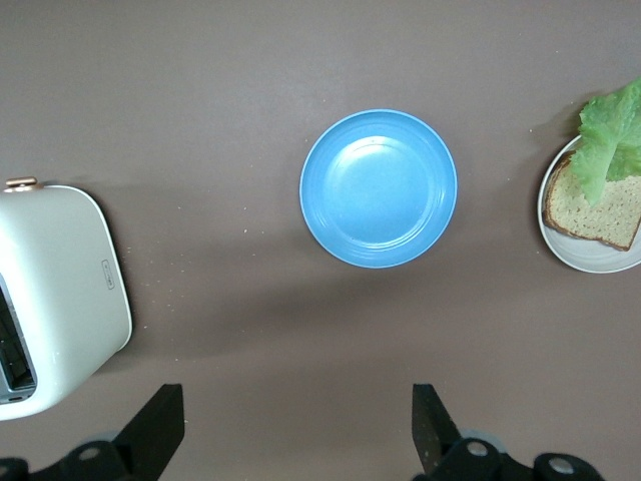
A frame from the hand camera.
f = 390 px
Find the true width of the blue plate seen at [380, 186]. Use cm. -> Around 19.9 centimetres, I'd say.
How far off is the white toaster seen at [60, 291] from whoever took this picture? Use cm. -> About 39.0 centimetres.
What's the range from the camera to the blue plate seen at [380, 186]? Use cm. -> I'd estimate 50.2 centimetres.
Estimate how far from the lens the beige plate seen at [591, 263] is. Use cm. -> It's 52.3 centimetres away.
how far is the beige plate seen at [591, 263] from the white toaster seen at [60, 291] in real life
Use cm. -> Just about 64.5 centimetres.
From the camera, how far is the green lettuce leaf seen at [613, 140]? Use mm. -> I'd estimate 465 millimetres.
